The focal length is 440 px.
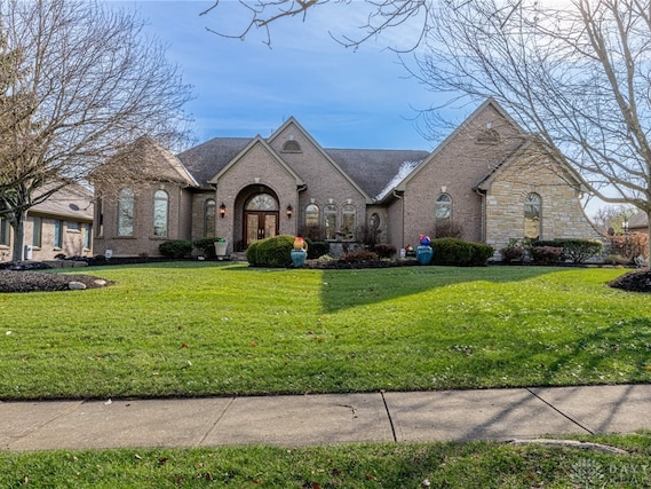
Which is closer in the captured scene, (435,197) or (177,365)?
(177,365)

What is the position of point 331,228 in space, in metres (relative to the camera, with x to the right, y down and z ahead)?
(0.32, -0.87, 23.61)

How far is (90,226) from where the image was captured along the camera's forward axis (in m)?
32.8

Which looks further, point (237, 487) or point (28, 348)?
point (28, 348)

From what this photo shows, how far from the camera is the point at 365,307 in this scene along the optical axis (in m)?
8.77

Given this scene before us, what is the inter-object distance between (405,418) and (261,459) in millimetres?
1482

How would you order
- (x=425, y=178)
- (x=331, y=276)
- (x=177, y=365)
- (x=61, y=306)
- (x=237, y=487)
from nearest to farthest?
1. (x=237, y=487)
2. (x=177, y=365)
3. (x=61, y=306)
4. (x=331, y=276)
5. (x=425, y=178)

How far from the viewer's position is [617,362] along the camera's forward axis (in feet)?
18.6

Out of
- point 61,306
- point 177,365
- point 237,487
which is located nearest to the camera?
point 237,487

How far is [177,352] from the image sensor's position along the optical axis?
602cm

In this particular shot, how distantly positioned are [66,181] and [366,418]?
11.8 metres

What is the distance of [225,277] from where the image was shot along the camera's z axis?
41.5 ft

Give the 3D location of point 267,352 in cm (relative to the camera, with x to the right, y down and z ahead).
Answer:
(-81, 149, 604)

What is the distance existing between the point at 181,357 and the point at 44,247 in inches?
1043

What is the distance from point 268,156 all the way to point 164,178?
5250mm

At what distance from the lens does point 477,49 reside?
8.60m

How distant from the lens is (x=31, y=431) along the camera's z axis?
3942 mm

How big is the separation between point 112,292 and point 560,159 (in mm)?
10740

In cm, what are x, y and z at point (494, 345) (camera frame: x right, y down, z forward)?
(245, 146, 626)

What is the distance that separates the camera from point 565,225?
20.8 m

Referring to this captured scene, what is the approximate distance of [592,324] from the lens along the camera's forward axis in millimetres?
7185

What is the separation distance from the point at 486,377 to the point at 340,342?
6.96 ft

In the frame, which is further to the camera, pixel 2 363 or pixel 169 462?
pixel 2 363
